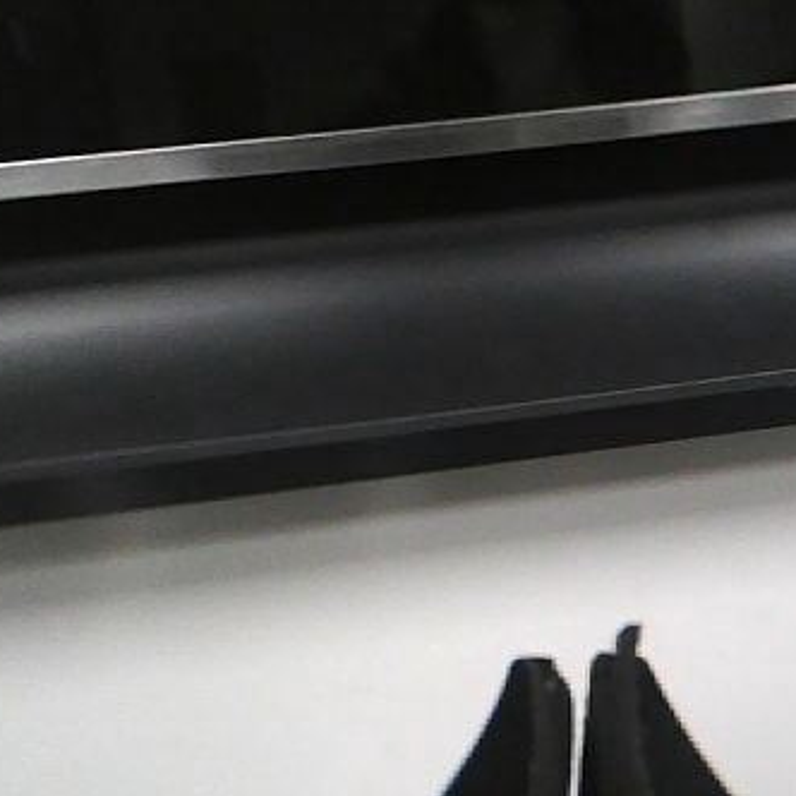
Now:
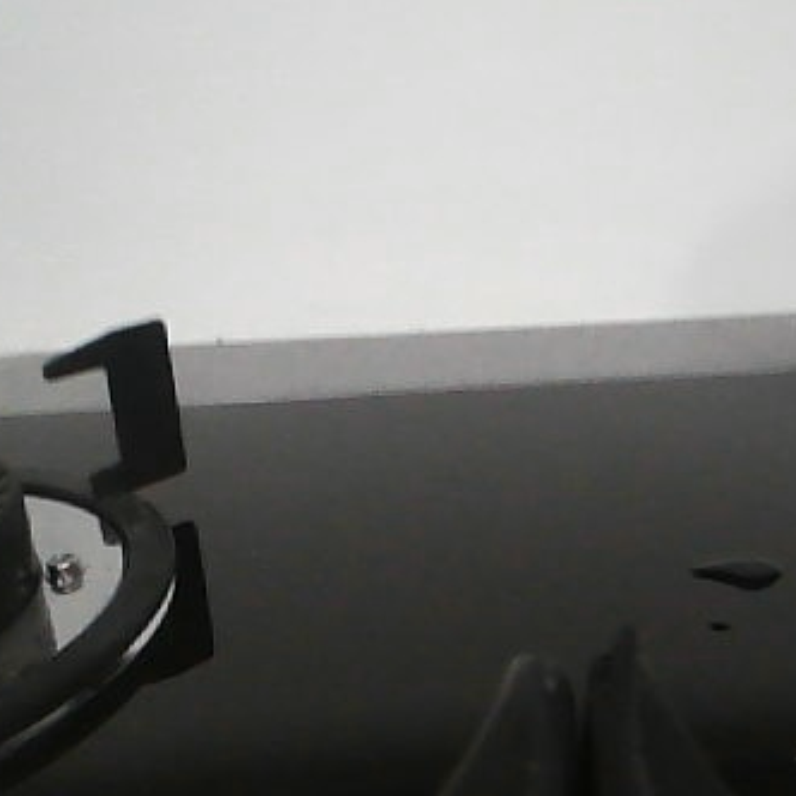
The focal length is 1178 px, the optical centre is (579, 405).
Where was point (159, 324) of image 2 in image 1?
out of view
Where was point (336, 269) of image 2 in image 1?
out of view
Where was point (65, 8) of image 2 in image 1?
out of view
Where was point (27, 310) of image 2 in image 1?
out of view
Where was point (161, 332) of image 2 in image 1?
out of view
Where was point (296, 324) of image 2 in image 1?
out of view
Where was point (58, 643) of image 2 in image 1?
out of view
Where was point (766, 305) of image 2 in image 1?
out of view
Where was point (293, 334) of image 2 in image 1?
out of view
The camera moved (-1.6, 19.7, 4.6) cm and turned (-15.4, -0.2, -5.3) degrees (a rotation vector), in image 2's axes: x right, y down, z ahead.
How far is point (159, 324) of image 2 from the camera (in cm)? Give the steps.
Match in image 1: out of view, so can't triangulate
Depth ≈ 36.1 cm
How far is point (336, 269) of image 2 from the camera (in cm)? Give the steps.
Match in image 1: out of view, so can't triangulate
Depth ≈ 53.7 cm
